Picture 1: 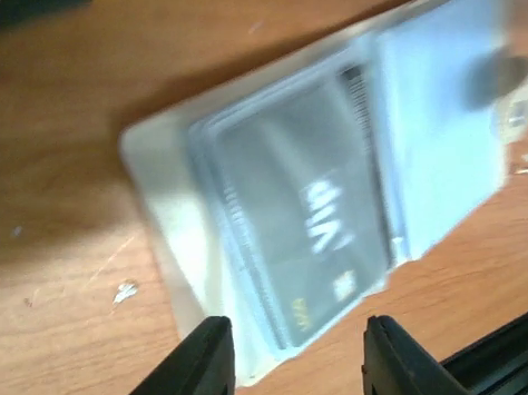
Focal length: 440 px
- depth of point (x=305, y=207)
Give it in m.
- About 0.138 m from the camera.
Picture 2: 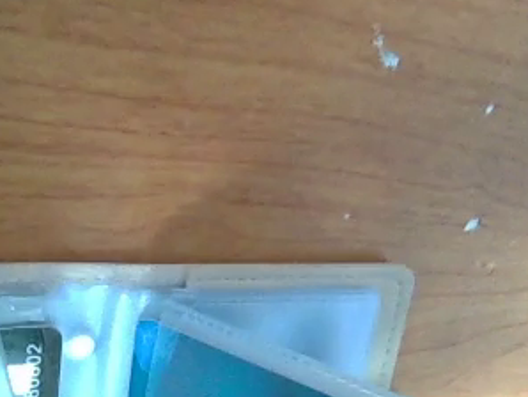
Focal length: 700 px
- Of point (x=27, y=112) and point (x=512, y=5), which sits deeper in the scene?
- Point (x=512, y=5), it's more distant.
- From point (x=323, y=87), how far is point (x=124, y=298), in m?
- They're about 0.058 m apart.
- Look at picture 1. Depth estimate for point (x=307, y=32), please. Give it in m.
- Estimated at 0.130 m.
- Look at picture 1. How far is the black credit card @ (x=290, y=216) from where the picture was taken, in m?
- 0.135 m from the camera.
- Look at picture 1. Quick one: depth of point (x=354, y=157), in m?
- I'd say 0.144 m.
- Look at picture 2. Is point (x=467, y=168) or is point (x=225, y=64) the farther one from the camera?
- Point (x=467, y=168) is more distant.
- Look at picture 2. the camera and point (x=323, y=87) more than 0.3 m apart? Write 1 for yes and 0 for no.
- 0
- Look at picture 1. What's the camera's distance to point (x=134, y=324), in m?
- Point (x=134, y=324) sits about 0.132 m away.
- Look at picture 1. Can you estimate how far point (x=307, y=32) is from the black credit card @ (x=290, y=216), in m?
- Somewhere around 0.056 m.
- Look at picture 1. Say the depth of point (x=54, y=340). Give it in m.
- I'd say 0.121 m.
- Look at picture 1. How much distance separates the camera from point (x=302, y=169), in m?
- Roughly 0.132 m.
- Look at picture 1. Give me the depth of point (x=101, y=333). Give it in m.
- Depth: 0.127 m.
